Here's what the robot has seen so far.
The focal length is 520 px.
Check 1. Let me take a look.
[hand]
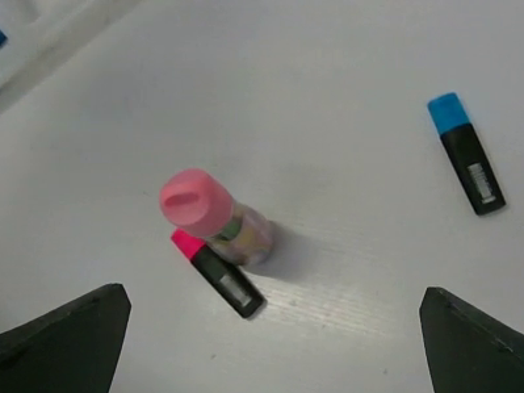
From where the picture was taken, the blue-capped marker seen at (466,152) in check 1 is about 40.7 cm away.
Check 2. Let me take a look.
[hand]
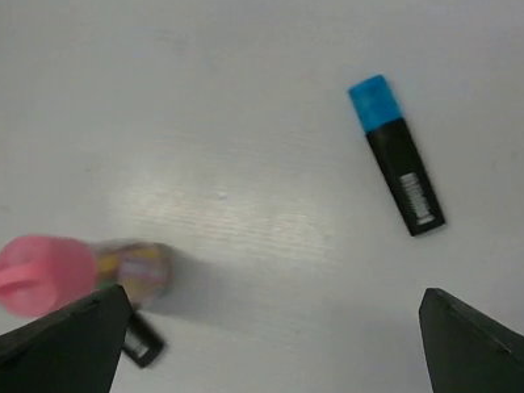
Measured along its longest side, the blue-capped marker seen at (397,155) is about 10.4 cm.
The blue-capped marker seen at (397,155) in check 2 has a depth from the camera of 32.2 cm.
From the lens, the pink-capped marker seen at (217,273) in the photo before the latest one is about 44.4 cm away.
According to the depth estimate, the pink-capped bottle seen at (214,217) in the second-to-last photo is 34.9 cm from the camera.
